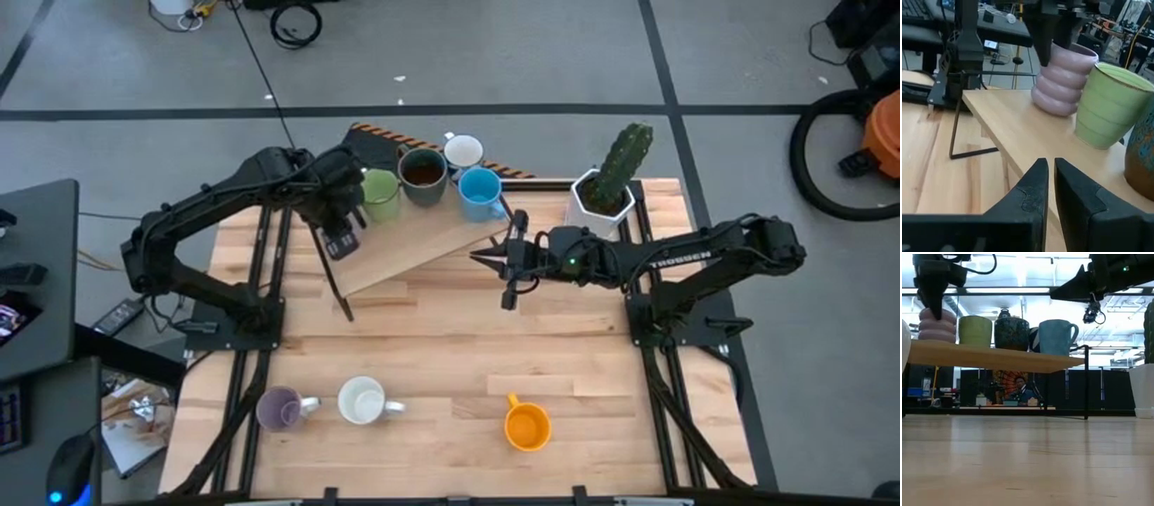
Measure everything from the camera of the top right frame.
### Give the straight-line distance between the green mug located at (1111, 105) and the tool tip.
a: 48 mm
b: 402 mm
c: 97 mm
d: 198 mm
d

